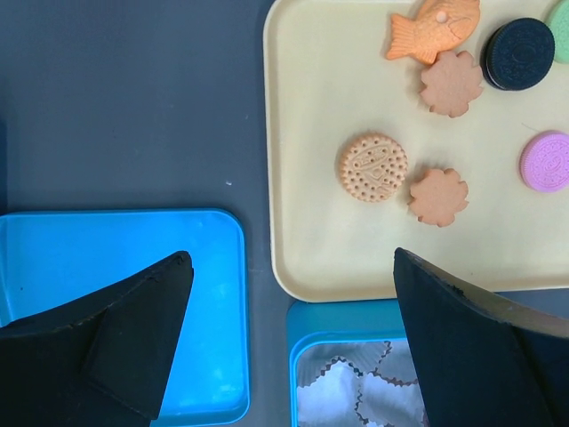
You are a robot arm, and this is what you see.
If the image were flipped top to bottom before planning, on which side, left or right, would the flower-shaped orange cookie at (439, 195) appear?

Right.

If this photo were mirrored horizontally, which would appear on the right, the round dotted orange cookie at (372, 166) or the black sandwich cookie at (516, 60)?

The round dotted orange cookie.

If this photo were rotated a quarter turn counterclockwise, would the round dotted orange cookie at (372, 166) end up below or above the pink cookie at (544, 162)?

Below.

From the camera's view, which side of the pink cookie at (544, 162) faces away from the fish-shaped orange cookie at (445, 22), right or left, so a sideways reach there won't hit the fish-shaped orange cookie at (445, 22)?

Right.

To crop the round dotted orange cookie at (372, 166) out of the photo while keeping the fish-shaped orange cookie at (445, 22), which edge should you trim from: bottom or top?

Bottom.

